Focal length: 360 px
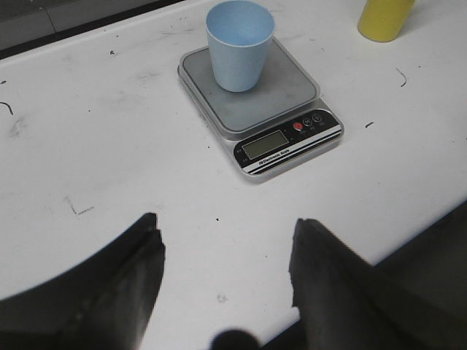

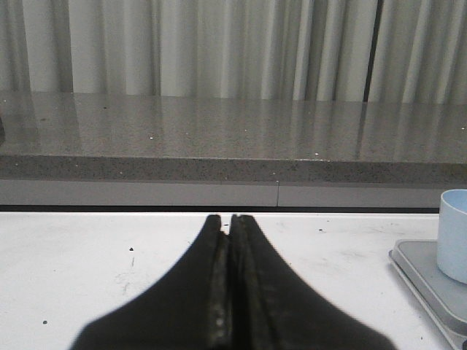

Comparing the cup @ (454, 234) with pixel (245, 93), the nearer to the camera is the cup @ (454, 234).
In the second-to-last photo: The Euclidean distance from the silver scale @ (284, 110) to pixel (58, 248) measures 29.3 cm.
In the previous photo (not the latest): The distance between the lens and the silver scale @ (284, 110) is 43.6 cm.
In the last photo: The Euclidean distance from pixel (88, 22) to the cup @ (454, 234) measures 108.3 cm.
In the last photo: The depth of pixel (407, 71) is 119.6 cm.
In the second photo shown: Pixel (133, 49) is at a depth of 112.0 cm.
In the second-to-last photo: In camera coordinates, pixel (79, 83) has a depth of 49.1 cm.
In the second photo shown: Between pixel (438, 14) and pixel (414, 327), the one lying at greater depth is pixel (438, 14).
